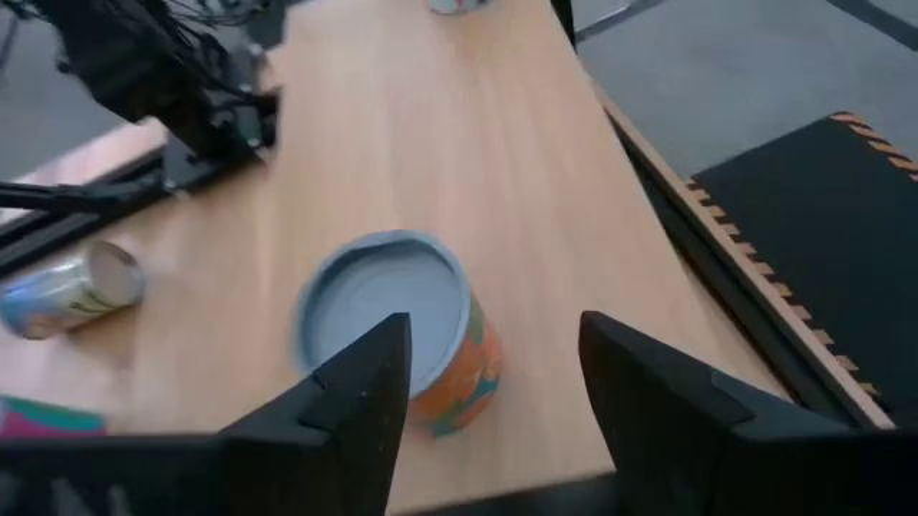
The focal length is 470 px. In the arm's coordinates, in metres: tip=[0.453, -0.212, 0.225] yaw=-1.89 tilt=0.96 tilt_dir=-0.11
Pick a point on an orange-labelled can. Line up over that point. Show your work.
Orange-labelled can: pixel (461, 376)
Going straight down, the gripper lands at: (546, 417)
Offset right in the picture ≈ -0.021 m
Offset up in the picture ≈ 0.004 m
Picture right, in the arm's axes = (cos(yaw), sin(yaw)) = (cos(-1.89), sin(-1.89)) = (-0.314, -0.949)
Picture up, in the arm's axes = (-sin(yaw), cos(yaw)) = (0.949, -0.314)
Move = offset right × picture right + offset up × picture up = -0.021 × (-0.314, -0.949) + 0.004 × (0.949, -0.314) = (0.010, 0.019) m
Goal = tip + move = (0.453, -0.212) + (0.010, 0.019) = (0.463, -0.193) m
Length of the move = √(0.010² + 0.019²) = 0.021 m
Lined up already (within 0.02 m)? 0.021 ≥ 0.02, so no
